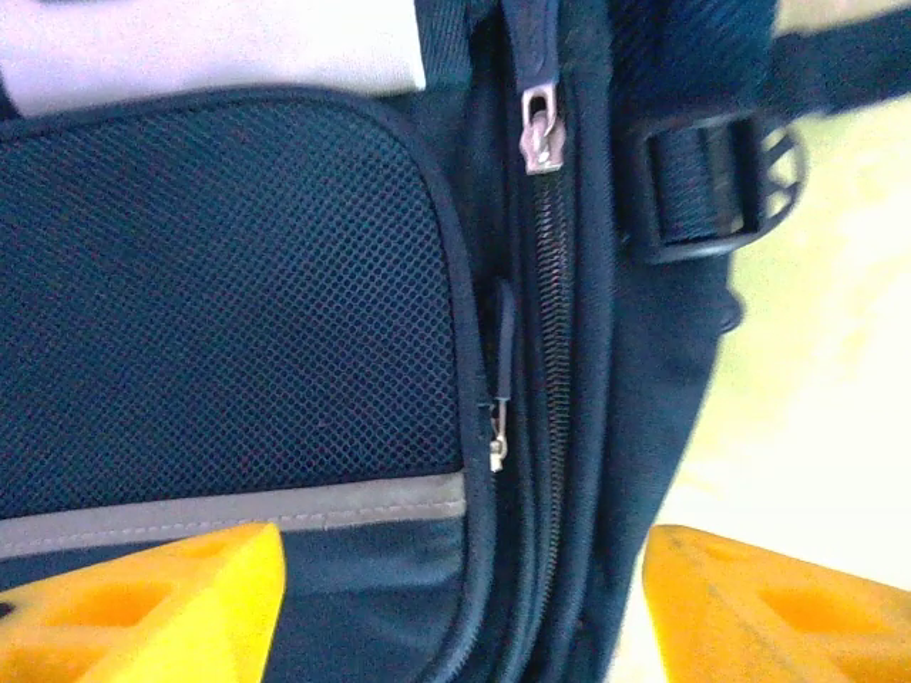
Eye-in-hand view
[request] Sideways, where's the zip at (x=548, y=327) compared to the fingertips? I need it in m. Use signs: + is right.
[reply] +0.019
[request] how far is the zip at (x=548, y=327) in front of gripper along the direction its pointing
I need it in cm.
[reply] 4.6
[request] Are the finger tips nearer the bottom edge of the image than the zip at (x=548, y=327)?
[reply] yes
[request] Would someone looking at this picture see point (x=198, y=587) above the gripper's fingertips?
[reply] no
